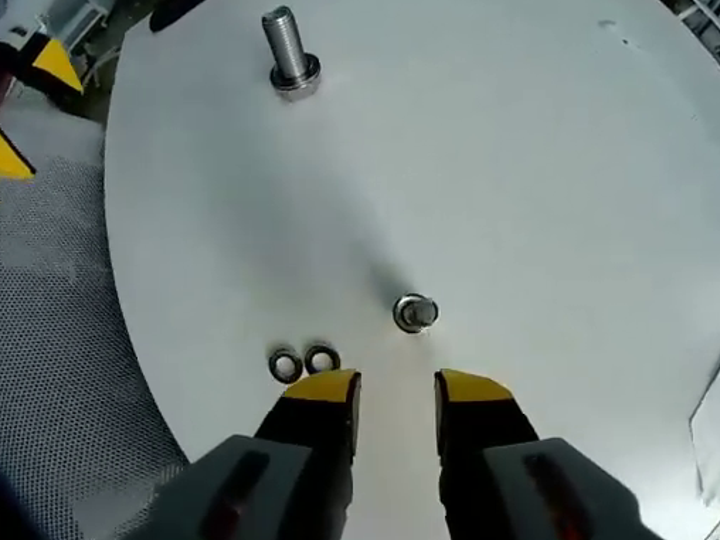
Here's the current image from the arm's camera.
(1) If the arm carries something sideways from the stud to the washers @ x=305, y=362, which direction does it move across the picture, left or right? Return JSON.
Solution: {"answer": "left"}
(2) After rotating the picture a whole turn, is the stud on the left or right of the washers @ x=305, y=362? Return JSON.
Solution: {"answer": "right"}
